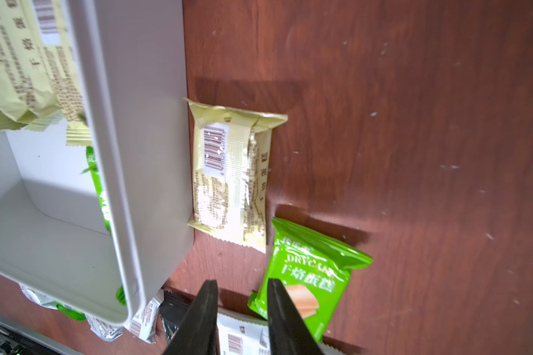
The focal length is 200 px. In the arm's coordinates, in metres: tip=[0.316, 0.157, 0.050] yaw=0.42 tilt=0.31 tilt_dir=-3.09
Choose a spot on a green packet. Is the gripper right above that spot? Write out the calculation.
Green packet: pixel (308, 272)
Going straight down, the gripper lands at: (262, 250)
Gap right in the picture ≈ 0.027 m
Gap up in the picture ≈ -0.003 m
Picture right, in the arm's axes = (cos(yaw), sin(yaw)) = (cos(0.42), sin(0.42)) = (0.913, 0.408)
Picture up, in the arm's axes = (-sin(yaw), cos(yaw)) = (-0.408, 0.913)
Move = gap right × picture right + gap up × picture up = 0.027 × (0.913, 0.408) + (-0.003) × (-0.408, 0.913) = (0.026, 0.008) m
Target = tip + move = (0.316, 0.157) + (0.026, 0.008) = (0.342, 0.165) m
Distance to move = √(0.026² + 0.008²) = 0.027 m
Lined up (within 0.02 m)? 0.027 ≥ 0.02, so no
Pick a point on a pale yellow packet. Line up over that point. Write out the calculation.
Pale yellow packet: pixel (230, 178)
Going straight down, the gripper lands at: (262, 250)
Gap right in the picture ≈ -0.017 m
Gap up in the picture ≈ 0.045 m
Picture right, in the arm's axes = (cos(yaw), sin(yaw)) = (cos(0.42), sin(0.42)) = (0.913, 0.408)
Picture up, in the arm's axes = (-sin(yaw), cos(yaw)) = (-0.408, 0.913)
Move = gap right × picture right + gap up × picture up = -0.017 × (0.913, 0.408) + 0.045 × (-0.408, 0.913) = (-0.034, 0.034) m
Target = tip + move = (0.316, 0.157) + (-0.034, 0.034) = (0.282, 0.191) m
Distance to move = √((-0.034)² + 0.034²) = 0.048 m
Already lined up (within 0.02 m)? 0.048 ≥ 0.02, so no
